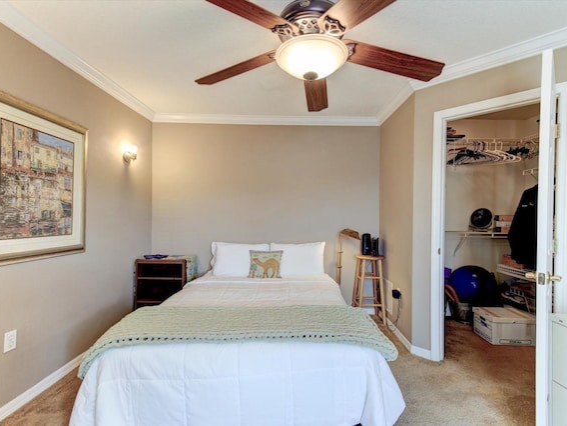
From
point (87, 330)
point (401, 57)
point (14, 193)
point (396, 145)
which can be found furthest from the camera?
point (396, 145)

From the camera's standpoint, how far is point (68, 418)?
1.84 meters

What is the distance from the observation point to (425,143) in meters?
2.53

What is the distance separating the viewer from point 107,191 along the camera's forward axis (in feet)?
9.24

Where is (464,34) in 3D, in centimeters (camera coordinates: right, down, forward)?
(123, -120, 189)

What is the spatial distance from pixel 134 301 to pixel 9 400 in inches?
53.5

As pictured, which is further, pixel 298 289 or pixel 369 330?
pixel 298 289

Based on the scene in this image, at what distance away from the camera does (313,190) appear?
3618mm

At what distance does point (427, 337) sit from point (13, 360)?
10.0 feet

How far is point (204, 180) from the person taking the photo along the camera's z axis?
3629 mm

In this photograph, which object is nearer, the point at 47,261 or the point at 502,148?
the point at 47,261

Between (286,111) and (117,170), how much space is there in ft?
6.26

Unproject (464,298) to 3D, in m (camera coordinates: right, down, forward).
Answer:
(2.17, 1.02, 3.33)

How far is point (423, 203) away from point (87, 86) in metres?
3.08

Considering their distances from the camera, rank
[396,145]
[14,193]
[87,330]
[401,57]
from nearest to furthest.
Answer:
[401,57] < [14,193] < [87,330] < [396,145]

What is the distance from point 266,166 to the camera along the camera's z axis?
11.9 ft

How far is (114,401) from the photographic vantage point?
151 centimetres

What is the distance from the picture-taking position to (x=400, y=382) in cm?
213

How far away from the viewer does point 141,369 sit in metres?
1.52

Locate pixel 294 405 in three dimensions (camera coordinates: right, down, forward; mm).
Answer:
(64, 1002, 1501)

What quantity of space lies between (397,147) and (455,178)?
45.2 inches

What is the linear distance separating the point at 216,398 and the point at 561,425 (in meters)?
1.82

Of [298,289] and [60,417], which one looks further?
[298,289]
